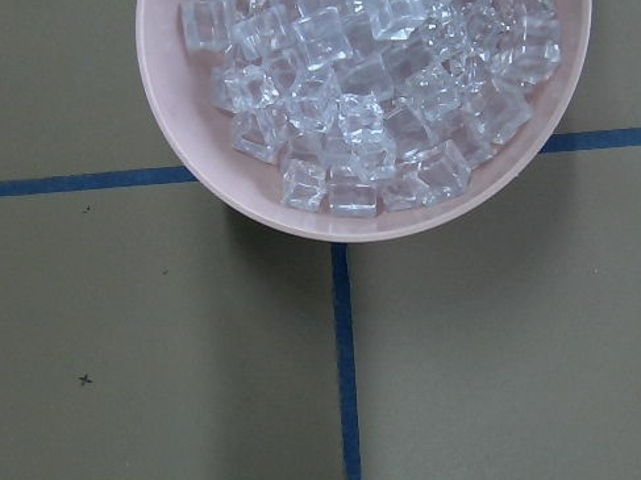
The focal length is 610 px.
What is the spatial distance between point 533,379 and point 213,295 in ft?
0.64

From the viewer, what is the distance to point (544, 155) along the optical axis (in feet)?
1.12

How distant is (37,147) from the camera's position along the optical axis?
402 mm

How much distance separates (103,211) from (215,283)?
0.09 m

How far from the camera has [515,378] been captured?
0.34 m

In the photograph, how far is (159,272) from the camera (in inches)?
15.20

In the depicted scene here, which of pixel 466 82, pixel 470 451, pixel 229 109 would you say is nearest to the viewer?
pixel 466 82

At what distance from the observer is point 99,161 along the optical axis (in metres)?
0.39

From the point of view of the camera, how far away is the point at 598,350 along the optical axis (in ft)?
1.10

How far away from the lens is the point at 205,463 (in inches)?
14.96

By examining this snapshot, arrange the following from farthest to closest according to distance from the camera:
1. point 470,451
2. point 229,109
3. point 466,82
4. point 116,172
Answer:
point 116,172 > point 470,451 > point 229,109 > point 466,82

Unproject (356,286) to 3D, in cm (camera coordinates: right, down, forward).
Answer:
(2.1, 2.7, 36.2)

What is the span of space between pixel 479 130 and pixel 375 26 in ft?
0.24

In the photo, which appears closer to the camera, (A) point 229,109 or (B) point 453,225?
(A) point 229,109

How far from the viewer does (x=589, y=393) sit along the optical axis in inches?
13.26

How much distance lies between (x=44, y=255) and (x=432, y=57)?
0.898 ft

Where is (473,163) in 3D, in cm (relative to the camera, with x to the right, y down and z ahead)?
(7.6, -3.8, 29.6)

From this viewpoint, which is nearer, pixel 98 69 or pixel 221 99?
pixel 221 99

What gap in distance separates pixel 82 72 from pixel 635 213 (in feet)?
1.14

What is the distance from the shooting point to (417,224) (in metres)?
0.26

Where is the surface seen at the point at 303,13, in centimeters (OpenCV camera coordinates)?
(-0.9, -11.4, 30.5)

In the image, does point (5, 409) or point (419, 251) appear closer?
point (419, 251)

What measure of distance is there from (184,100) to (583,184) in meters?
0.22
